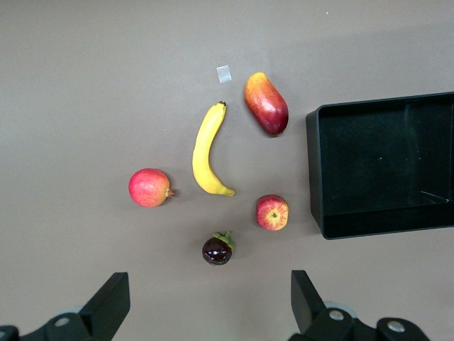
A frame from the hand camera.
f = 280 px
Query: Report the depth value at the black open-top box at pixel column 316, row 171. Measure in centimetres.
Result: About 49.6 cm
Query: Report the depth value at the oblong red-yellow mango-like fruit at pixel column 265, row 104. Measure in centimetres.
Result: About 49.8 cm
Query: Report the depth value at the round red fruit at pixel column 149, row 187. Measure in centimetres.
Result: About 51.1 cm
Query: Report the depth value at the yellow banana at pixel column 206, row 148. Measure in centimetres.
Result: About 53.1 cm
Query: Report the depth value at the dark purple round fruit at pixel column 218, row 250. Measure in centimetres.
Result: About 55.2 cm
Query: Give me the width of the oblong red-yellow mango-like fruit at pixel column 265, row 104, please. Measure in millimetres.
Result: About 60 mm
